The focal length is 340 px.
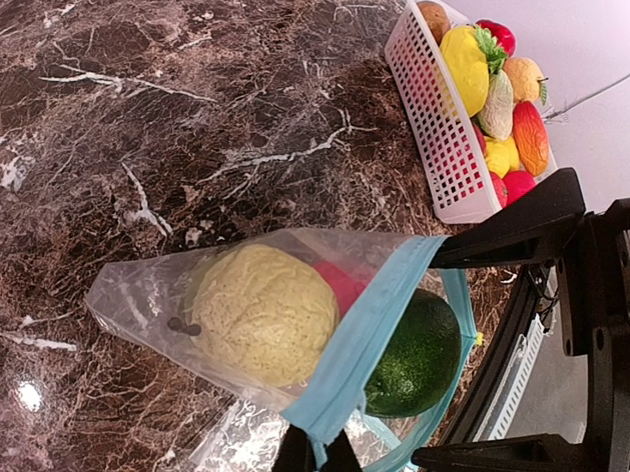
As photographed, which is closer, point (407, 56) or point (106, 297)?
point (106, 297)

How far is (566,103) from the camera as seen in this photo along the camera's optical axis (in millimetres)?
537

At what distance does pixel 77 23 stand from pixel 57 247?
229 mm

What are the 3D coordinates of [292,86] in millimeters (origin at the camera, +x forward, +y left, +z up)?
(347, 23, 162)

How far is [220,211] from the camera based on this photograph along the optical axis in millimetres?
271

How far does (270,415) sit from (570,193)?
0.248 meters

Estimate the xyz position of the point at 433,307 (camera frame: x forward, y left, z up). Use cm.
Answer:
(14.6, -5.3, -3.2)

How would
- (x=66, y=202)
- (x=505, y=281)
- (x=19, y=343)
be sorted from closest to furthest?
(x=19, y=343)
(x=66, y=202)
(x=505, y=281)

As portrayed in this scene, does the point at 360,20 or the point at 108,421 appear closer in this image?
the point at 108,421

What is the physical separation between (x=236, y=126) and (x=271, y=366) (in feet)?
0.773

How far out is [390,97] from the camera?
428mm

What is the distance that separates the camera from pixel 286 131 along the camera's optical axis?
32.6 centimetres

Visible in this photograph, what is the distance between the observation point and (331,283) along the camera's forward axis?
0.150 meters

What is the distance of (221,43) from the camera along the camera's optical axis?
0.316 m

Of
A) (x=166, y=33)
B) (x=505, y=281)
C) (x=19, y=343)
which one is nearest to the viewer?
(x=19, y=343)

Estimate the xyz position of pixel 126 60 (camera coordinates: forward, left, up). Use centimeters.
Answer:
(25.8, 17.5, 16.4)

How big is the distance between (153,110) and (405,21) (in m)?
0.329

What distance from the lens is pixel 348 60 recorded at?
0.408 meters

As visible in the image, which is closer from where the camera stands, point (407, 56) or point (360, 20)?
point (407, 56)

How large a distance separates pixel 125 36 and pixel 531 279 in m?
0.648

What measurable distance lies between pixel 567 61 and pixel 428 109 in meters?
0.421

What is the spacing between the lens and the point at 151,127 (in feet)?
0.846

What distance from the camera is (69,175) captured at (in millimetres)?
214
